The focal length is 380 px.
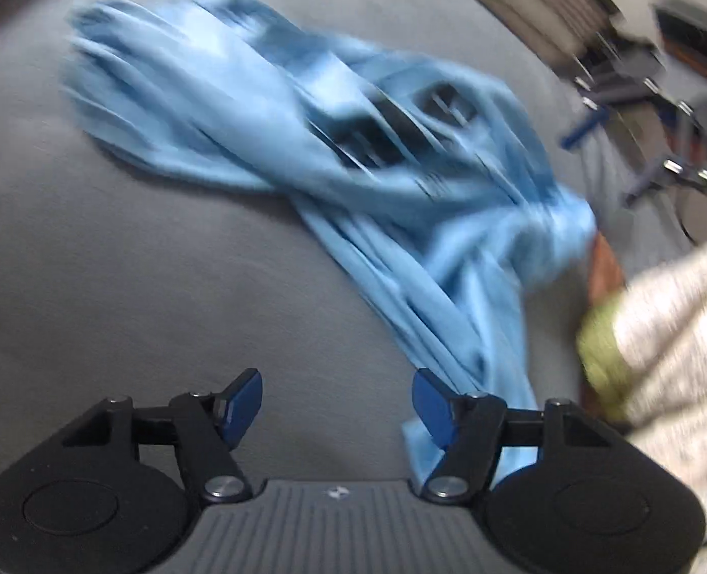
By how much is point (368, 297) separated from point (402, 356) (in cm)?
3.8

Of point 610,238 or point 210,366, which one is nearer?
point 210,366

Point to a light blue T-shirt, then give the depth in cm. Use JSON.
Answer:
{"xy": [334, 144], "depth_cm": 21.0}

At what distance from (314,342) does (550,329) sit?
0.655 ft

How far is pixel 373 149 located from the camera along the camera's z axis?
21.9 cm

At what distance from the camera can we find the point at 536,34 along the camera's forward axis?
43.1 centimetres

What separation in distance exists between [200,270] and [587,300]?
13.20 inches

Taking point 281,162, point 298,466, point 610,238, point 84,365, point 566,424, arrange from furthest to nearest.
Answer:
point 610,238
point 281,162
point 298,466
point 84,365
point 566,424

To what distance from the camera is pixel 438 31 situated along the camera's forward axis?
34.3 centimetres

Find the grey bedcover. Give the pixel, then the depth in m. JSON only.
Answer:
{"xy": [80, 271], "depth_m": 0.149}

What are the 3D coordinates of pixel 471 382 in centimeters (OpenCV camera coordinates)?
(6.9, 5.6, 20.7)

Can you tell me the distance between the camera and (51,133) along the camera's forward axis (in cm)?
15.6

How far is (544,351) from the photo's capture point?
10.44 inches

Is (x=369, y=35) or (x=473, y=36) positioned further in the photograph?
(x=473, y=36)

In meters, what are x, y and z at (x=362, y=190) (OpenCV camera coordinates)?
(0.005, -0.054, 0.204)

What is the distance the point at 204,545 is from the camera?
41 mm

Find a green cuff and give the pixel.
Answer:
(603, 351)

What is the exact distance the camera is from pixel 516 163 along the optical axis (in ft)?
0.791

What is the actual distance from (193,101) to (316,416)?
0.622 ft

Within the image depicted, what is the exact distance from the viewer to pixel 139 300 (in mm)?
159
